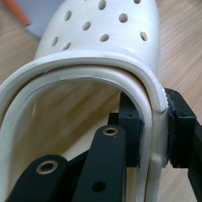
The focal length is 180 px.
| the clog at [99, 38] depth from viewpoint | 4.4 in |
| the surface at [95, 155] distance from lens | 2.4 in |
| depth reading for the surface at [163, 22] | 10.3 in |
